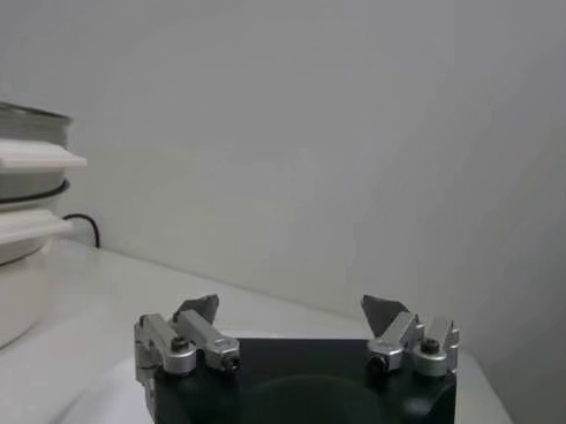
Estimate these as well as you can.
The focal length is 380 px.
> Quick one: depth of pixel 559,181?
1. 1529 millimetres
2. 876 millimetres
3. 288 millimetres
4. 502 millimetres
4
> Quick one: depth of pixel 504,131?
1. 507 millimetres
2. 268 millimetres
1
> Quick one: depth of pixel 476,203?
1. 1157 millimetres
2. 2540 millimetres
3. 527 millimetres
3
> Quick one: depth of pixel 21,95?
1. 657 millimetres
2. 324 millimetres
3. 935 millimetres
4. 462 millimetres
1
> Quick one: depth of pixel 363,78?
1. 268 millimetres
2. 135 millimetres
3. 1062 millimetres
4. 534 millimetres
4
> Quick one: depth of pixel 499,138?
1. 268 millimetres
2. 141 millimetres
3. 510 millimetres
3
